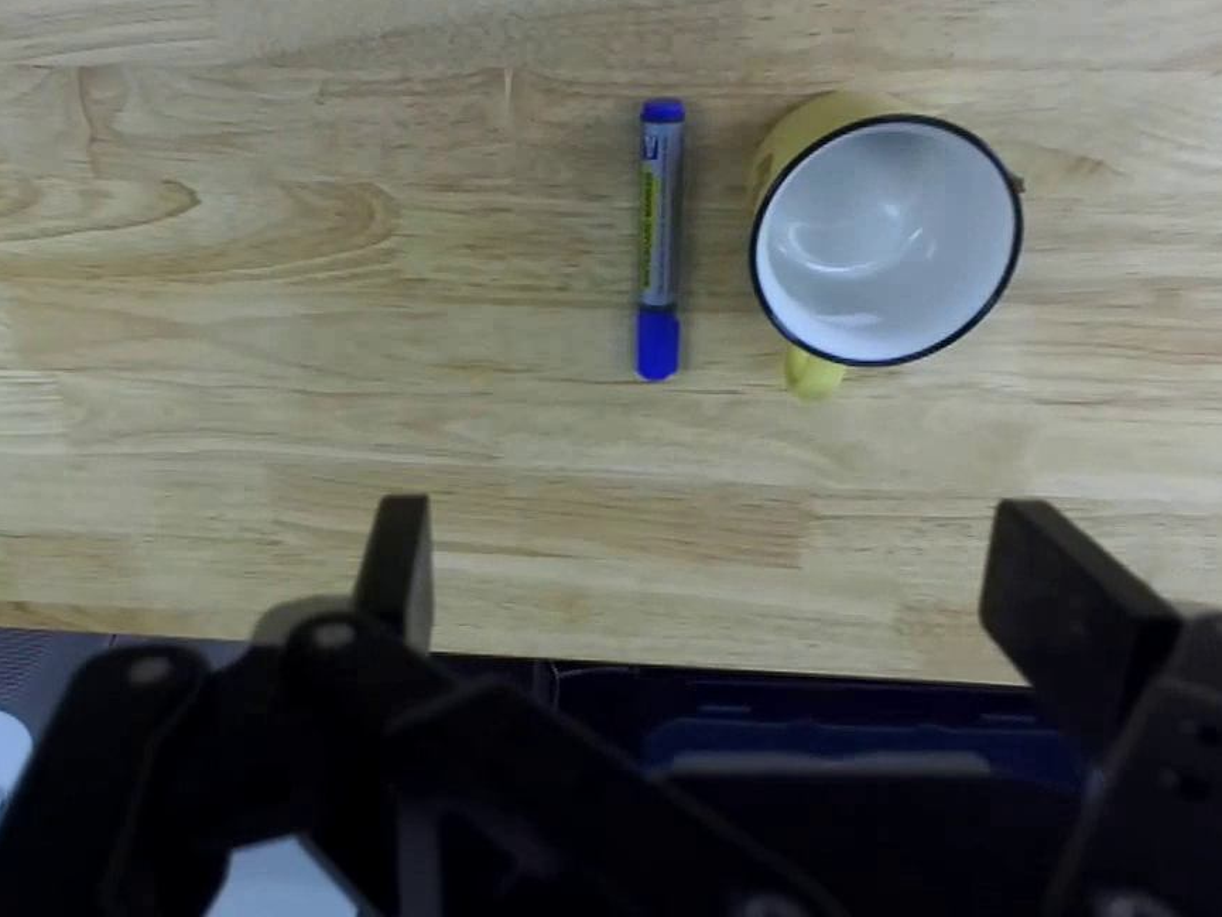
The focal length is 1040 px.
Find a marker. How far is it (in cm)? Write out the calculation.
Pixel: (659, 239)
Edge pixels: (657, 381), (662, 99)
Size in pixels = √((662 - 657)² + (381 - 99)²) = 282 px
True size ≈ 12.9 cm
Distance from the camera = focal length · true size / size in pixels = 1040 · 12.9 / 282 = 47.6 cm
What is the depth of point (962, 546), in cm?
53.3
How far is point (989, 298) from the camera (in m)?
0.38
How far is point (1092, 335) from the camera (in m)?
0.47
